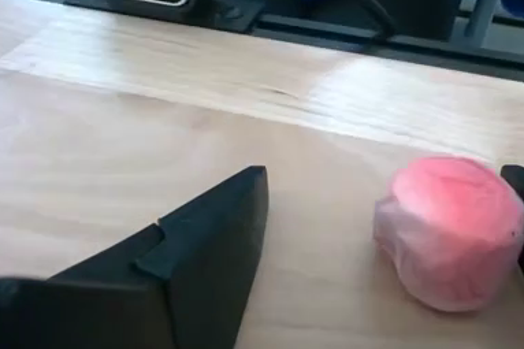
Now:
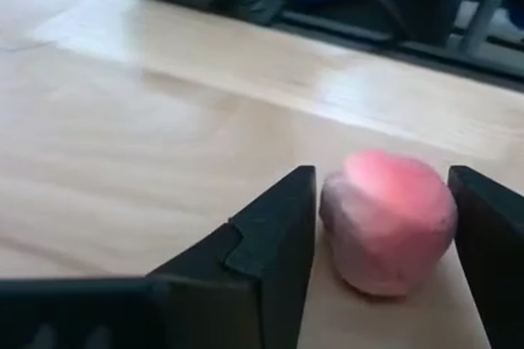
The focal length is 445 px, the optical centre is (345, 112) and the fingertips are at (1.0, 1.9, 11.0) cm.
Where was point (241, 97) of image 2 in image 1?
[218, 113]
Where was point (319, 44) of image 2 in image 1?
[302, 48]
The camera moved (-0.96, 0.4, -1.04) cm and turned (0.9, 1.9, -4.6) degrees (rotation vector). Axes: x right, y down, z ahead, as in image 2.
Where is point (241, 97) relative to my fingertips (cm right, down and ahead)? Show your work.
Same point in image 1: (218, 113)
Lens distortion: small
Without the rotation = (218, 113) rotated by (-0.9, -1.9, 4.6) degrees = (202, 109)
Shift in x = 202 − 241 = -39 px
Pixels from centre = 202 − 345 = -143 px
Depth = (focal length × move right − pixels from centre × move ahead) / shift = (445 × (-0.96) − (-143) × (-1.04)) / (-39) = (-427.2 − 148.72) / (-39) = -575.92 / (-39) = 14.8 cm
Right of the camera = (x − centre x) × depth / focal length = (241 − 345) × 14.8 / 445 = -3.5 cm
Down from the camera = (y − centre y) × depth / focal length = (97 − 112) × 14.8 / 445 = -0.5 cm
Offset = (right, down, depth) − fingertips = (-3.5, -0.5, 14.8) − (1.0, 1.9, 11.0) = (-4.5, -2.4, 3.8) cm
Between the fingers? no
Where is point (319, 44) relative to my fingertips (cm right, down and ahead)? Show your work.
Same point in image 1: (302, 48)
Lens distortion: small
Without the rotation = (302, 48) rotated by (-0.9, -1.9, 4.6) degrees = (292, 51)
Shift in x = 292 − 319 = -27 px
Pixels from centre = 292 − 345 = -53 px
Depth = (focal length × move right − pixels from centre × move ahead) / shift = (445 × (-0.96) − (-53) × (-1.04)) / (-27) = (-427.2 − 55.12) / (-27) = -482.32 / (-27) = 17.9 cm
Right of the camera = (x − centre x) × depth / focal length = (319 − 345) × 17.9 / 445 = -1.0 cm
Down from the camera = (y − centre y) × depth / focal length = (44 − 112) × 17.9 / 445 = -2.7 cm
Offset = (right, down, depth) − fingertips = (-1.0, -2.7, 17.9) − (1.0, 1.9, 11.0) = (-2.0, -4.6, 6.9) cm
Between the fingers? no
